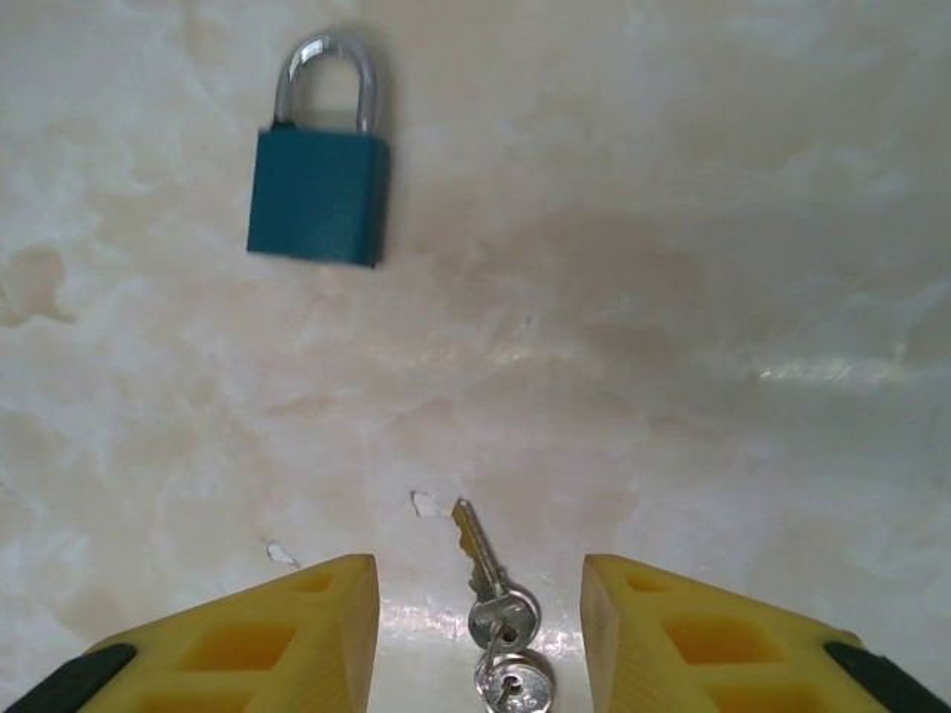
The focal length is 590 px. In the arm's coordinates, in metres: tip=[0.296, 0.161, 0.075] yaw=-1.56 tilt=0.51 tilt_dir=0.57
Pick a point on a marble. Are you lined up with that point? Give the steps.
Marble: pixel (648, 327)
Where the gripper would land: (547, 489)
Error right in the image: about 0.025 m
Error up in the image: about 0.044 m
Image right, in the arm's axes = (cos(yaw), sin(yaw)) = (cos(-1.56), sin(-1.56)) = (0.011, -1.000)
Image up, in the arm's axes = (-sin(yaw), cos(yaw)) = (1.000, 0.011)
Move = error right * image right + error up * image up = 0.025 * (0.011, -1.000) + 0.044 * (1.000, 0.011) = (0.044, -0.025) m
Goal = tip + move = (0.296, 0.161) + (0.044, -0.025) = (0.340, 0.136) m
Length of the move = sqrt(0.044^2 + (-0.025)^2) = 0.051 m
Lined up (within 0.02 m)? 0.051 >= 0.02, so no
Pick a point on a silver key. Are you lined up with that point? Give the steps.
Silver key: pixel (513, 684)
Where the gripper would land: (547, 489)
Error right in the image: about -0.010 m
Error up in the image: about -0.055 m
Image right, in the arm's axes = (cos(yaw), sin(yaw)) = (cos(-1.56), sin(-1.56)) = (0.011, -1.000)
Image up, in the arm's axes = (-sin(yaw), cos(yaw)) = (1.000, 0.011)
Move = error right * image right + error up * image up = -0.010 * (0.011, -1.000) + (-0.055) * (1.000, 0.011) = (-0.055, 0.009) m
Goal = tip + move = (0.296, 0.161) + (-0.055, 0.009) = (0.241, 0.170) m
Length of the move = sqrt((-0.055)^2 + 0.009^2) = 0.056 m
Lined up (within 0.02 m)? 0.056 >= 0.02, so no
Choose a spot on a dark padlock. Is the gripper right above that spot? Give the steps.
Dark padlock: pixel (321, 181)
Where the gripper would land: (547, 489)
Error right in the image: about -0.057 m
Error up in the image: about 0.083 m
Image right, in the arm's axes = (cos(yaw), sin(yaw)) = (cos(-1.56), sin(-1.56)) = (0.011, -1.000)
Image up, in the arm's axes = (-sin(yaw), cos(yaw)) = (1.000, 0.011)
Move = error right * image right + error up * image up = -0.057 * (0.011, -1.000) + 0.083 * (1.000, 0.011) = (0.082, 0.058) m
Goal = tip + move = (0.296, 0.161) + (0.082, 0.058) = (0.378, 0.219) m
Length of the move = sqrt(0.082^2 + 0.058^2) = 0.100 m
Lined up (within 0.02 m)? 0.100 >= 0.02, so no
